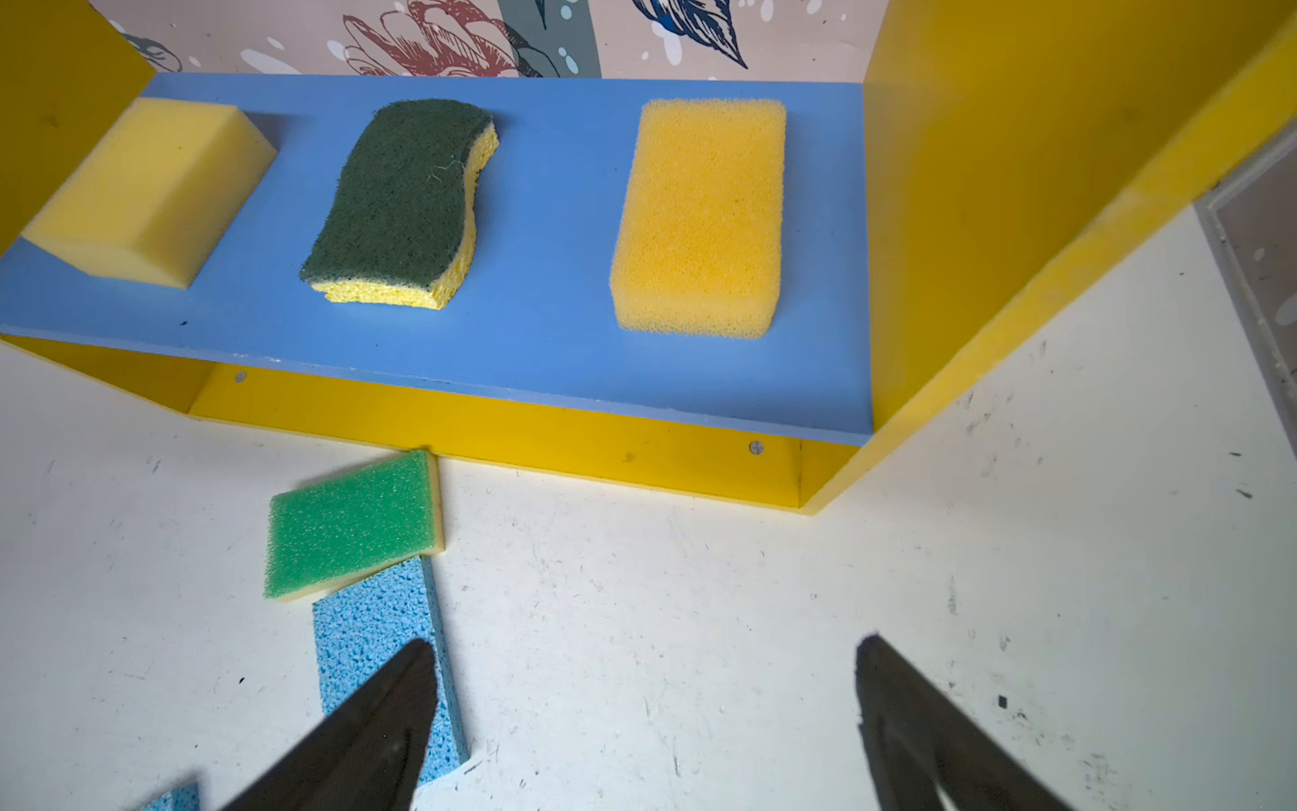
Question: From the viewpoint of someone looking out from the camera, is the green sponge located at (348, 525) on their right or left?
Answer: left

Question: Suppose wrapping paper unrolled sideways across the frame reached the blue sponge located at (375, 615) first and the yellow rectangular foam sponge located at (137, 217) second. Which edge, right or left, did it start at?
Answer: right

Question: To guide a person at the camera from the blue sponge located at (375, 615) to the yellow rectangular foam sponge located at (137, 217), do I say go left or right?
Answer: left

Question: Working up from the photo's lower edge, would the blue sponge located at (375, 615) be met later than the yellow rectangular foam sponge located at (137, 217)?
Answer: no

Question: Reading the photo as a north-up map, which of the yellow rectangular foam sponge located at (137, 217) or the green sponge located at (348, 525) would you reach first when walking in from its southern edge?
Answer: the green sponge

